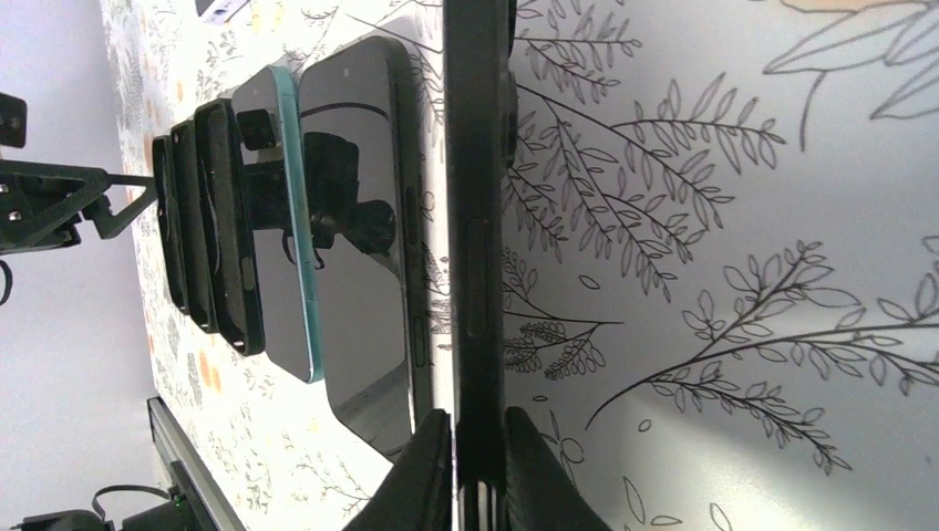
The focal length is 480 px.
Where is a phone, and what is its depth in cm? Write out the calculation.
Pixel: (265, 96)
Endpoints: (260, 70), (293, 374)
Apparent size = √((293 − 260)² + (374 − 70)²) = 306 px
Physical size ≈ 14.5 cm
Distance = focal length × physical size / apparent size = 480 × 14.5 / 306 = 22.7 cm
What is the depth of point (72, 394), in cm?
69.1
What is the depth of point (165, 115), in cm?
42.0
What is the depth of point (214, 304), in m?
0.33
